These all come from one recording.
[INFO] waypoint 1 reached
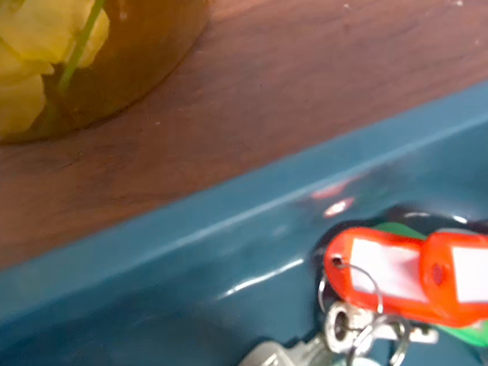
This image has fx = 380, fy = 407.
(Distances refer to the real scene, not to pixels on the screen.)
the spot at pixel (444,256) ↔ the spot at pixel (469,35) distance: 3.2 in
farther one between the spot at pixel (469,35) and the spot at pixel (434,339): the spot at pixel (469,35)
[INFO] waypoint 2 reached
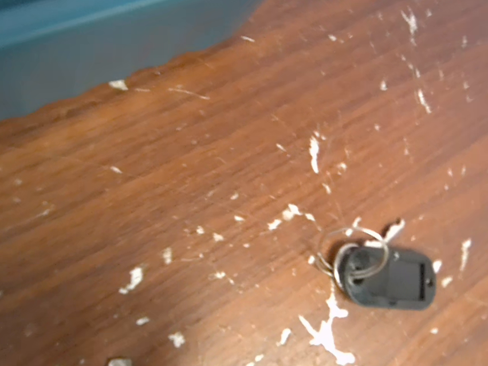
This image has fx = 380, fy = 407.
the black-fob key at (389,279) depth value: 6.6 in
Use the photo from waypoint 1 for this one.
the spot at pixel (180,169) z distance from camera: 4.6 in
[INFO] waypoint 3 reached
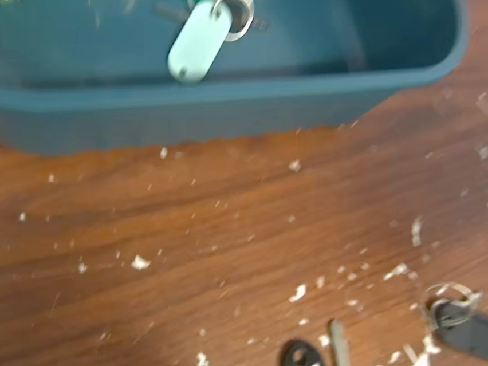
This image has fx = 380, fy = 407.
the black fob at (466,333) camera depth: 8.9 in
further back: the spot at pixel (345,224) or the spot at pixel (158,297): the spot at pixel (345,224)
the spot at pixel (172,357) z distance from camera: 6.5 in
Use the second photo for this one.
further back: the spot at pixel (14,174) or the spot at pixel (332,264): the spot at pixel (332,264)
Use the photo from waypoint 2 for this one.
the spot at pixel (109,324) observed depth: 4.8 in
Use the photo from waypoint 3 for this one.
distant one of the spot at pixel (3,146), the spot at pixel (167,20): the spot at pixel (167,20)
